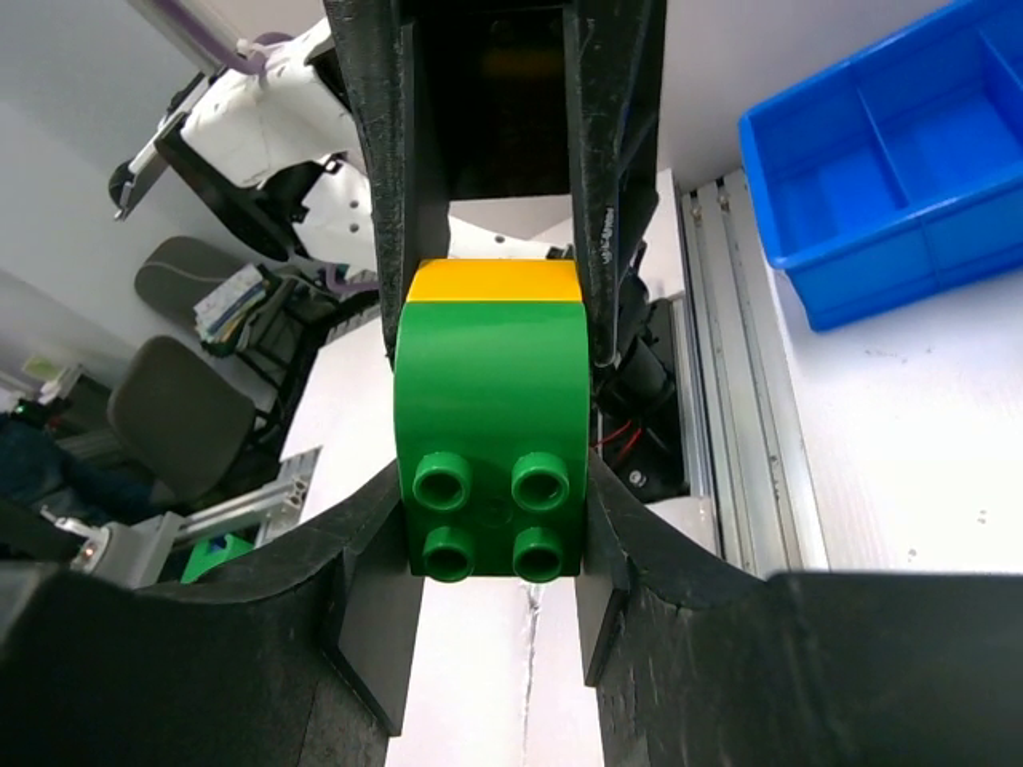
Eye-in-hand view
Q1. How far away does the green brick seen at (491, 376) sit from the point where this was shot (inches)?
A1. About 4.0 in

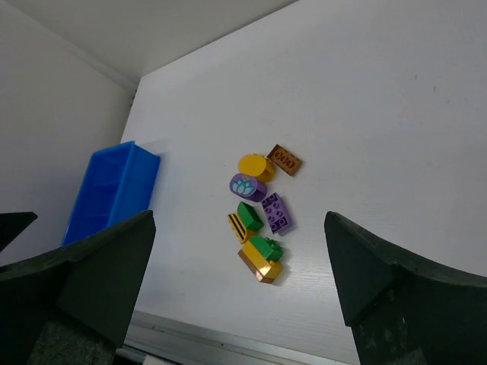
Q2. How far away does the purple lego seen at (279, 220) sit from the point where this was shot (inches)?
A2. About 18.2 in

